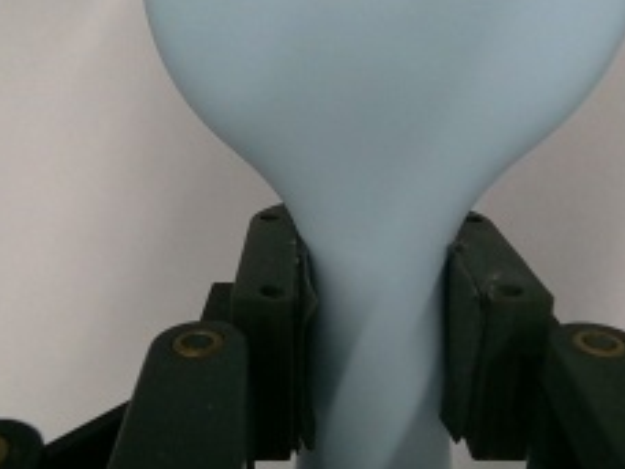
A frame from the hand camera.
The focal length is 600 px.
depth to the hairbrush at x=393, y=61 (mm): 72
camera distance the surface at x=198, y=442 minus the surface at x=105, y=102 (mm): -129
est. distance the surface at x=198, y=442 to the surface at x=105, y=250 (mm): 132
